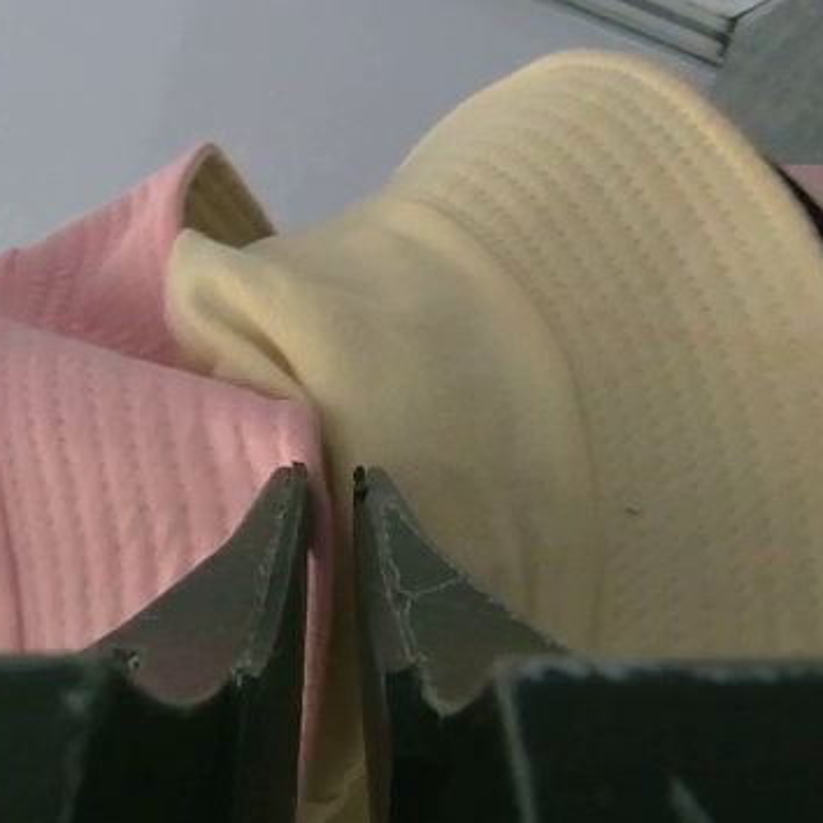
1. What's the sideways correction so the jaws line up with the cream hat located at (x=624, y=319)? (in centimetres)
Roughly 5.5 cm to the right.
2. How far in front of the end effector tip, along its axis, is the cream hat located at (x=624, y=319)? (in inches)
Something like 1.4 in.
